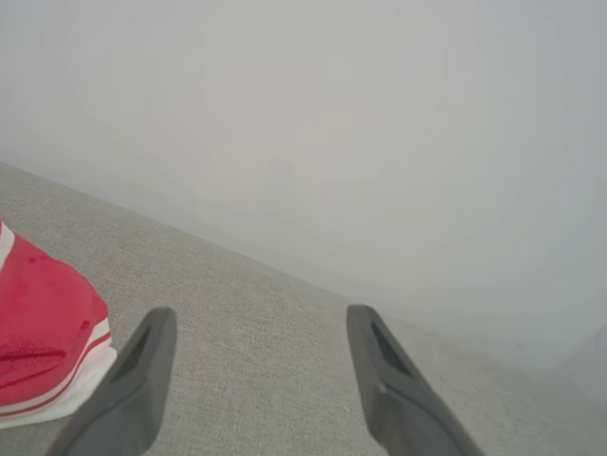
In three-dimensional space, how far apart are the spot at pixel [394, 180] and the spot at pixel [384, 183]? Tell me briefly.
Straight line: 0.013 m.
Of the spot at pixel [32, 326] and the spot at pixel [394, 180], which sits deeper in the scene? Tell me briefly.
The spot at pixel [394, 180].
Let me know the depth of the spot at pixel [473, 213]. Tell me briefly.
0.619 m from the camera.
